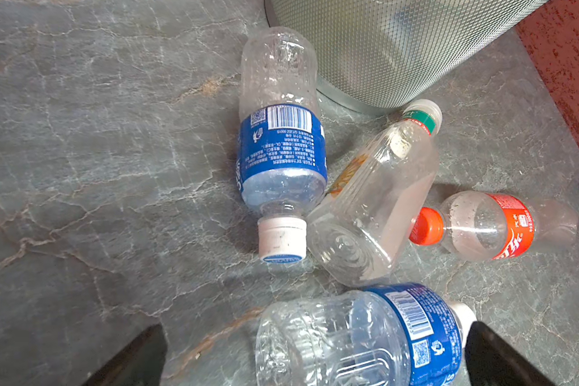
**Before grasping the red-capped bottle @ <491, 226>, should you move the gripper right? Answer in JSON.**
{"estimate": true}

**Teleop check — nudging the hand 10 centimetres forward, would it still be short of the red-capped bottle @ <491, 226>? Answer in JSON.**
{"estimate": true}

